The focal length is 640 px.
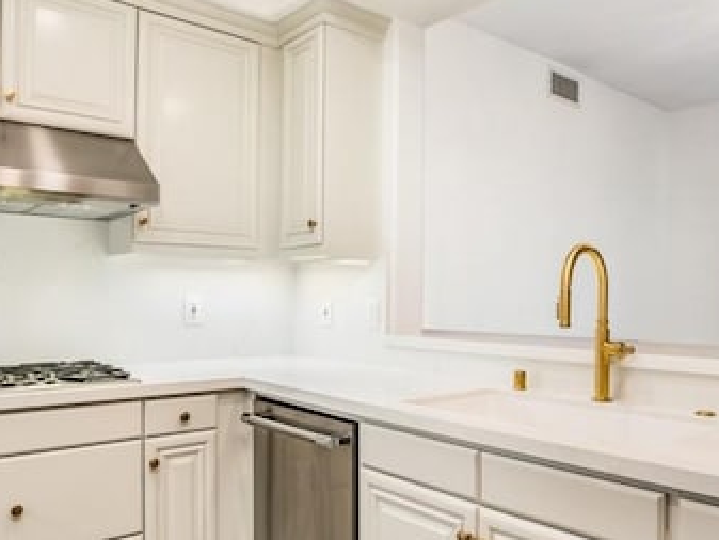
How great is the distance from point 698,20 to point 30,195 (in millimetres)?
3175

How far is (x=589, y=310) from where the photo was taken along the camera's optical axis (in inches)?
161

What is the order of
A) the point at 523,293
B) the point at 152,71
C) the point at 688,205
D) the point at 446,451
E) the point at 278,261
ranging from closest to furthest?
the point at 446,451 < the point at 152,71 < the point at 278,261 < the point at 523,293 < the point at 688,205

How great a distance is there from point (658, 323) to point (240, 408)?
367 centimetres

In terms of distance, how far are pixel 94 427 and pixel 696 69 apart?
12.9ft

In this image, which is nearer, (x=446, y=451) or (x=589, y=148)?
(x=446, y=451)

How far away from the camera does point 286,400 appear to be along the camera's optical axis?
6.87 feet

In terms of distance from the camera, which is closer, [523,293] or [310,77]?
[310,77]

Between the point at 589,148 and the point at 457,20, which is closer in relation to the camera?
the point at 457,20

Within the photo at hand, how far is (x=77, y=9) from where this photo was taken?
7.68 ft

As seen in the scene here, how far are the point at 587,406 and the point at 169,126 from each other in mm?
1835

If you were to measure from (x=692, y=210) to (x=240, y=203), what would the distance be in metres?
3.59

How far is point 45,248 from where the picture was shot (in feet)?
8.26

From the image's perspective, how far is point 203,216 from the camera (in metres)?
2.59

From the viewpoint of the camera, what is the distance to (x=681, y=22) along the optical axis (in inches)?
128

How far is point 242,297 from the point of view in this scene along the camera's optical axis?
9.87 feet

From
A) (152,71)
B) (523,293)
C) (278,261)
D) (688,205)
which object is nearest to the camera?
(152,71)

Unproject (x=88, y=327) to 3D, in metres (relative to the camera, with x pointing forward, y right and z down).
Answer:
(2.61, -1.07, 0.24)

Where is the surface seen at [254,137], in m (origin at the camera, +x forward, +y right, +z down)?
(2.74, -0.43, -0.55)

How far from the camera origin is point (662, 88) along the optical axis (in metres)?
4.32

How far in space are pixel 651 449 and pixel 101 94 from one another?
2.13 m

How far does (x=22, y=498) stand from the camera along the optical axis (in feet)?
6.28

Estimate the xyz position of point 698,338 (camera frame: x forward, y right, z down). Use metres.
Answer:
(4.65, 2.58, 0.52)
